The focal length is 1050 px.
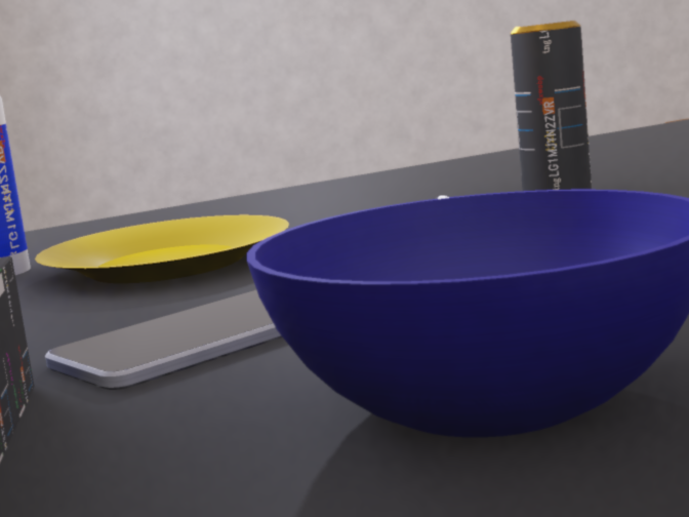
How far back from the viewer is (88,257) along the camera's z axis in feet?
2.455

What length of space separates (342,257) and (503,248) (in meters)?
0.070

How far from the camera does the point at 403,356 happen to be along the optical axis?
318 mm

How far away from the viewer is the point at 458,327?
307 millimetres

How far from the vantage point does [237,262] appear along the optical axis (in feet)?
2.355

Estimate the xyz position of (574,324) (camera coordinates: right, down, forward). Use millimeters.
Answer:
(67, 19, 309)

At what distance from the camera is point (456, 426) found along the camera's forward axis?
34.3 centimetres

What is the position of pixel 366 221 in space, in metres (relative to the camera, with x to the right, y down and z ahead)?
(0.009, -0.016, 0.449)

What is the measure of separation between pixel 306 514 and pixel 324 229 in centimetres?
15.1

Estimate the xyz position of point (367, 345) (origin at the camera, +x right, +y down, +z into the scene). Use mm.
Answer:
(7, 26, 322)

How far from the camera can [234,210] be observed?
0.966 m

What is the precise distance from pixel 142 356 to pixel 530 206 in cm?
18.4

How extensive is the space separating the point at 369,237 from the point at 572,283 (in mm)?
156

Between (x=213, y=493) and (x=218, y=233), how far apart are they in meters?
0.463

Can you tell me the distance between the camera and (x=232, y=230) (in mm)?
782

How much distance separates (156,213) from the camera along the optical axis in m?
1.005

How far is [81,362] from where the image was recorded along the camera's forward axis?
0.475 metres
